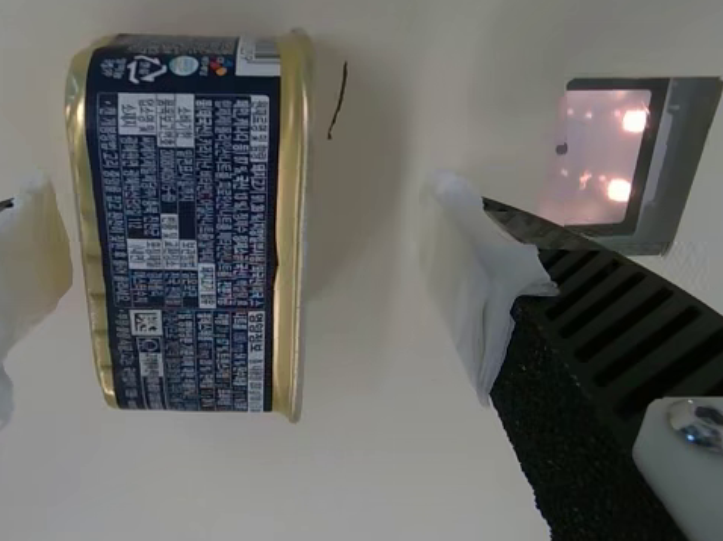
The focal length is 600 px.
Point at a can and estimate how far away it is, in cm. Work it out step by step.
Pixel: (188, 127)
Endpoints: (79, 218), (303, 226)
Size in pixels = √((303 - 79)² + (226 - 218)²) = 224 px
Actual size ≈ 4.7 cm
Depth = focal length × actual size / size in pixels = 600 × 4.7 / 224 = 12.6 cm
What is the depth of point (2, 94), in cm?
16.4
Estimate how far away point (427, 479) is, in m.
0.241
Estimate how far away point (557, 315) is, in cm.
8.3
